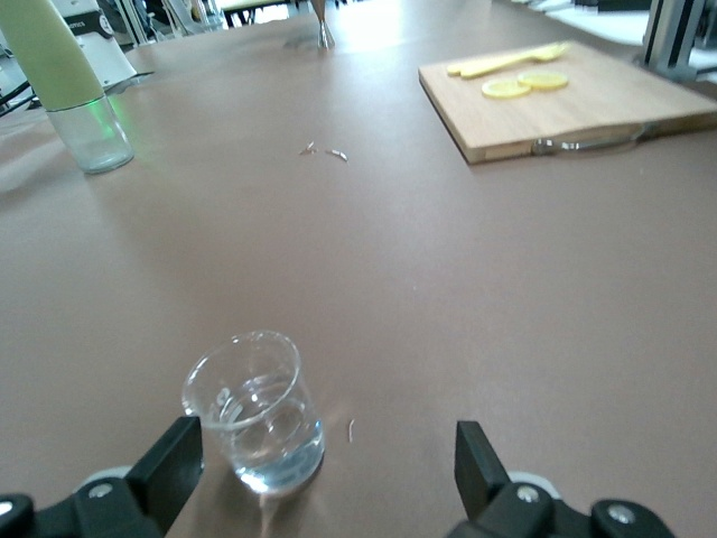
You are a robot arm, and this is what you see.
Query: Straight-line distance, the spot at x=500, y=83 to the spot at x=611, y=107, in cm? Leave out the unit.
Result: 14.1
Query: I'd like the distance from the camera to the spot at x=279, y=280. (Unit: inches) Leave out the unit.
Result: 12.6
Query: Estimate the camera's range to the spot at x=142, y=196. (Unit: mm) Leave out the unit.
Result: 482
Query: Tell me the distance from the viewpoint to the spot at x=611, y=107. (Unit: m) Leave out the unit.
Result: 0.438
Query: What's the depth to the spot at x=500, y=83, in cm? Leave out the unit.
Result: 53.1
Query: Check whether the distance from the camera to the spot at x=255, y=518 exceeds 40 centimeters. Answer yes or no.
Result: No.
